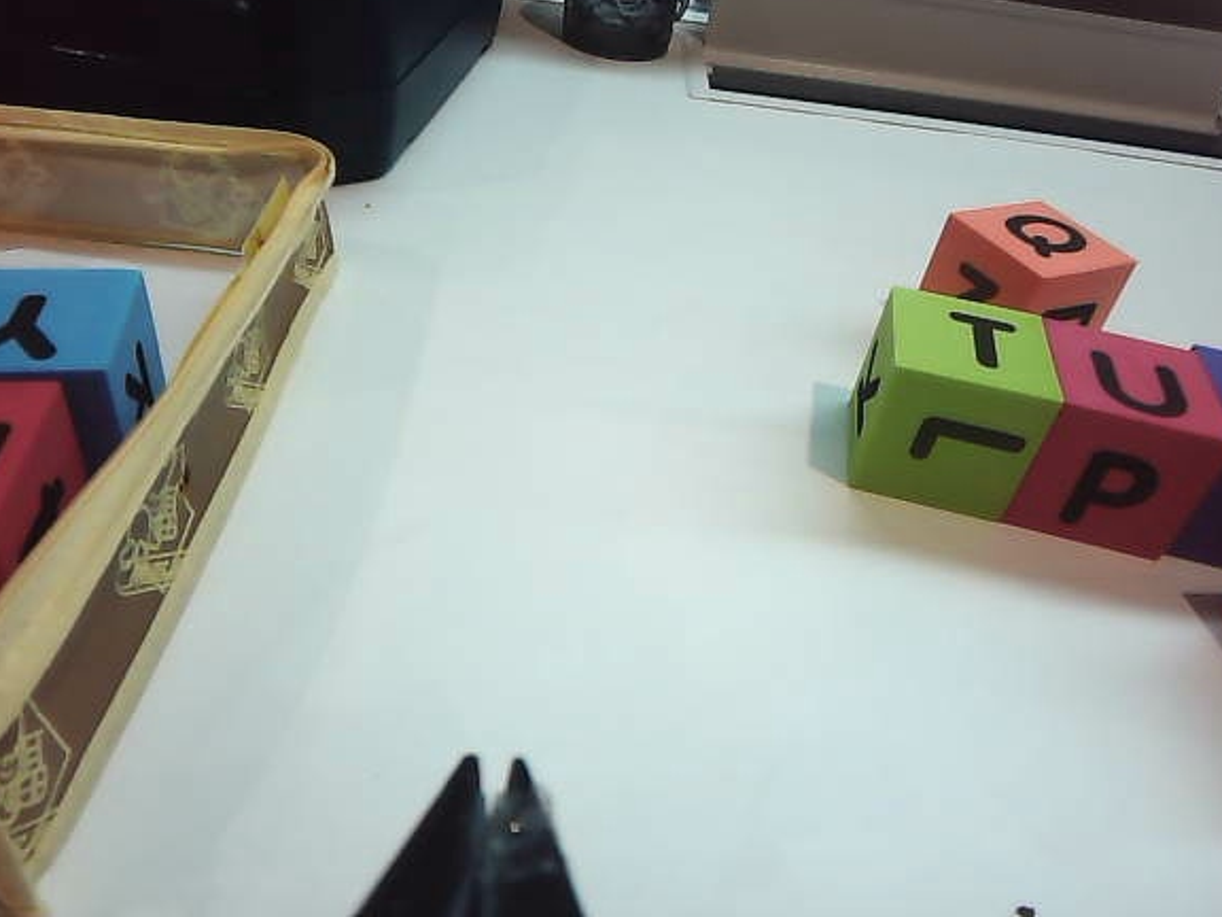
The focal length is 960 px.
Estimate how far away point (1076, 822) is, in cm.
23.2
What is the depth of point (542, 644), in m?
0.254
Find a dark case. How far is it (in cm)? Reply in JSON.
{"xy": [334, 24], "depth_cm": 40.0}
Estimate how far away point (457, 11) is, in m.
0.512
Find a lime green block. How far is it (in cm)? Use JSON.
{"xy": [955, 402], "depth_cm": 29.2}
